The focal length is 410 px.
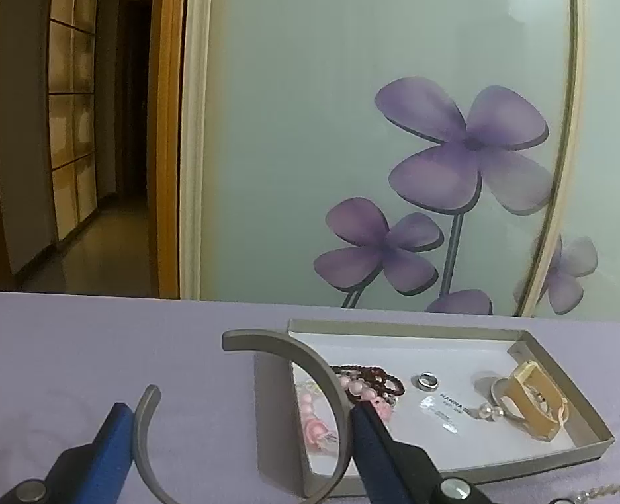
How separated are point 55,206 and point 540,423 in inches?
106.34

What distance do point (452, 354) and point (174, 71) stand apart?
59.8cm

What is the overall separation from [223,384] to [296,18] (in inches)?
24.42

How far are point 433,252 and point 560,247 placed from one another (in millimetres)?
415

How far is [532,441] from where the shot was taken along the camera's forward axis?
0.971 feet

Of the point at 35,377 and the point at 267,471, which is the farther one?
the point at 35,377

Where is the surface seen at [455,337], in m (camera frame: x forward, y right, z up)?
(0.424, 0.163, -0.089)

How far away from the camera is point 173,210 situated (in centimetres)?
70.6

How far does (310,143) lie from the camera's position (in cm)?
72.8

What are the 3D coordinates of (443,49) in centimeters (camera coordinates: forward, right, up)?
(69.3, 27.0, 39.7)

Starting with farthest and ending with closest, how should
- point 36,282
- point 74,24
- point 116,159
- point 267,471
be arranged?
1. point 116,159
2. point 74,24
3. point 36,282
4. point 267,471

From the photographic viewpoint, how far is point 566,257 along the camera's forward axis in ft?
3.114

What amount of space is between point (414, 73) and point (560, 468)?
67.5 cm

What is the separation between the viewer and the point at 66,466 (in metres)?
0.069

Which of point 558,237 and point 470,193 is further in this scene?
point 558,237

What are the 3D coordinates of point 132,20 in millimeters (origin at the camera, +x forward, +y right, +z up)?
(3076, -1509, 2222)

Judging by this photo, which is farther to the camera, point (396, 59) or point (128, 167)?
point (128, 167)

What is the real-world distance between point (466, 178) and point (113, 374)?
74.4 cm

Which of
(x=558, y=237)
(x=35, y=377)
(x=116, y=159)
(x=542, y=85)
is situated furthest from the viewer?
(x=116, y=159)

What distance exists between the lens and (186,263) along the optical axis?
2.472 ft

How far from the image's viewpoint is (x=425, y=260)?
33.58 inches

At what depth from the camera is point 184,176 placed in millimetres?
694

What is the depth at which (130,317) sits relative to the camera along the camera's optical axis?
1.306ft
